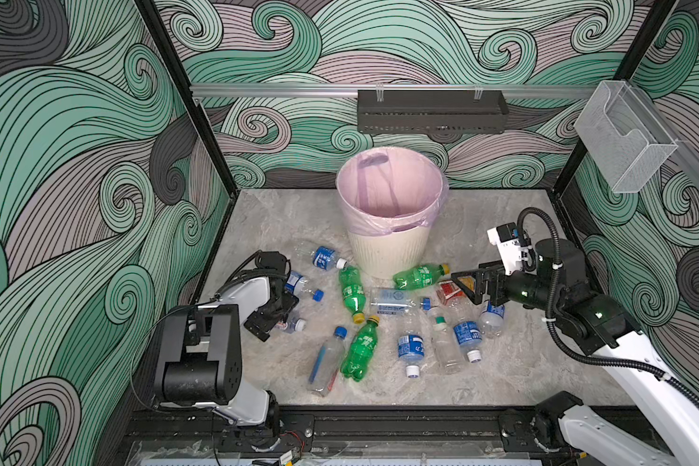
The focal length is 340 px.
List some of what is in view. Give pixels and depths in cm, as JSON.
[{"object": "clear bottle green cap", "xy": [447, 353], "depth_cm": 86.9}, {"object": "clear bottle blue red insert", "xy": [324, 371], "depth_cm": 83.5}, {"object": "green soda bottle", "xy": [362, 348], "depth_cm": 81.6}, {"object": "black base rail", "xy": [151, 430], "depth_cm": 77.2}, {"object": "pink plastic bin liner", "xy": [381, 190], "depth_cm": 102.3}, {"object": "cream ribbed waste bin", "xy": [380, 257], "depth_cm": 90.5}]
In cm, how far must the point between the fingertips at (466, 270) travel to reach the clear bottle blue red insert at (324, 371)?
42.8
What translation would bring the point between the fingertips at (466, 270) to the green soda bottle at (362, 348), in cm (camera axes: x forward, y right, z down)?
10.1, -22.1, 20.0
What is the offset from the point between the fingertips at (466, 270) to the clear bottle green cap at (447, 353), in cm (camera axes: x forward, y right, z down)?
15.4, -0.8, 23.2
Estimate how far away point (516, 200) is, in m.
1.21
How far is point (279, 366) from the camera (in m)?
0.85
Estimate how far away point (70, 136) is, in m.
0.62
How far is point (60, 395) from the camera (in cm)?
60.3
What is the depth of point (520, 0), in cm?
81.5
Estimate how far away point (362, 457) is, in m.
0.72
